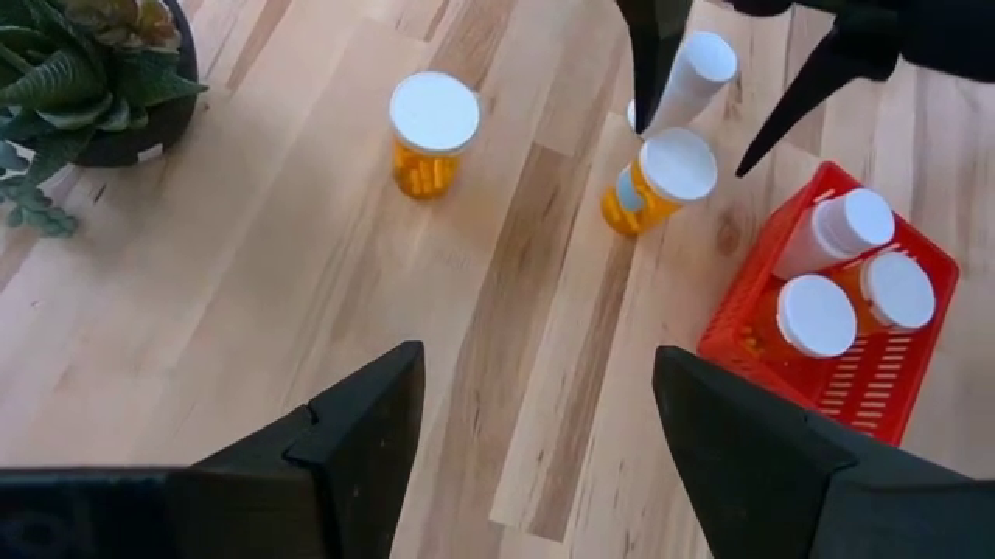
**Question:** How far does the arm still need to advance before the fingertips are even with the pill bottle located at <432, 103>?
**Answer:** 17.1 centimetres.

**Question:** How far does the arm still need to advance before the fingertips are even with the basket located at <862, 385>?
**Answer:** 17.4 centimetres.

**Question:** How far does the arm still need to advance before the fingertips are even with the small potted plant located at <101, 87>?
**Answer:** 13.2 centimetres.

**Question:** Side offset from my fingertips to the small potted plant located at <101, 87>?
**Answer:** 18.1 centimetres left.

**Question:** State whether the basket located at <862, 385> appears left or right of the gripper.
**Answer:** Right.

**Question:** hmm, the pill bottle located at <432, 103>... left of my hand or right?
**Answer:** Left.

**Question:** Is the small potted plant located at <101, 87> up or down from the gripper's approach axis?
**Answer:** Up.

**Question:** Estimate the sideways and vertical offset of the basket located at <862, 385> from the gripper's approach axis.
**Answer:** 21.3 centimetres right / 10.9 centimetres down.

